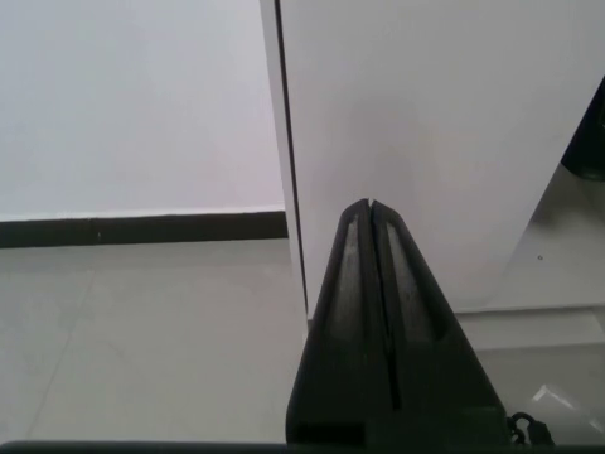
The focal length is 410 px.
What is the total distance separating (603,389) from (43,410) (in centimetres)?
72.0

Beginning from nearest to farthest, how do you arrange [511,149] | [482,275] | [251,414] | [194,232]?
1. [511,149]
2. [482,275]
3. [251,414]
4. [194,232]

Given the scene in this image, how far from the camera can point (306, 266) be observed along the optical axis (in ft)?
1.249

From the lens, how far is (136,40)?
0.458 m

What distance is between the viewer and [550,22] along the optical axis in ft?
0.718

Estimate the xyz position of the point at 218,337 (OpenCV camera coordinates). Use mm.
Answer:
(-115, 153, 577)

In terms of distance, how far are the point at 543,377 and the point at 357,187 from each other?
0.422m

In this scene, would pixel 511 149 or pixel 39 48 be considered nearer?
pixel 511 149

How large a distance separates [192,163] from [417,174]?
360 millimetres

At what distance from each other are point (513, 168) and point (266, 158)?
0.342 m

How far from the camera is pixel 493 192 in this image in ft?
1.020

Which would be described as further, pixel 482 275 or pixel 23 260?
pixel 23 260

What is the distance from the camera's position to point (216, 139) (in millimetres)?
543

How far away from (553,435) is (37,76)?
2.442ft

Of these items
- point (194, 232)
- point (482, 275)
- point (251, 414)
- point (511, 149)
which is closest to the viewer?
point (511, 149)

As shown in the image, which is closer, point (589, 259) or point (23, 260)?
point (589, 259)

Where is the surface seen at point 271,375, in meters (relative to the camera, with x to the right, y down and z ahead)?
(-0.040, 0.194, 0.541)

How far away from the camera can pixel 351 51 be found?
0.233 m

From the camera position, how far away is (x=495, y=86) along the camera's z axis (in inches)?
9.71

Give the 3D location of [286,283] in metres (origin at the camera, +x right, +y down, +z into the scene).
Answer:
(-0.023, 0.084, 0.622)

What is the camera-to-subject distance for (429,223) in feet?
1.111

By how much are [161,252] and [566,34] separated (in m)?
0.596

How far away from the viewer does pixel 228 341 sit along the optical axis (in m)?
0.572
